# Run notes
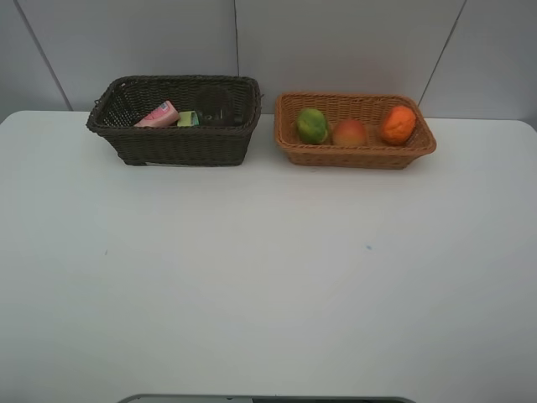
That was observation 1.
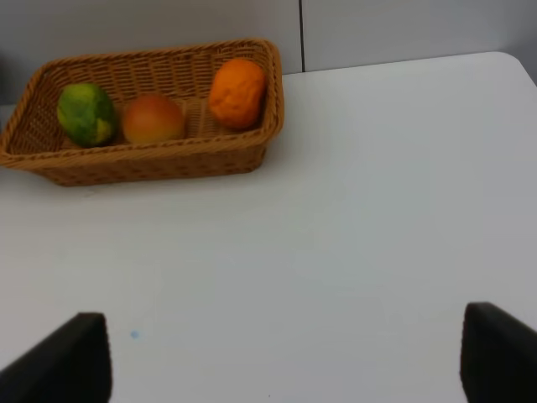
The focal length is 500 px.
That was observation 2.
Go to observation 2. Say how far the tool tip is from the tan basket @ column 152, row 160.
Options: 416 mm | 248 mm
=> 416 mm
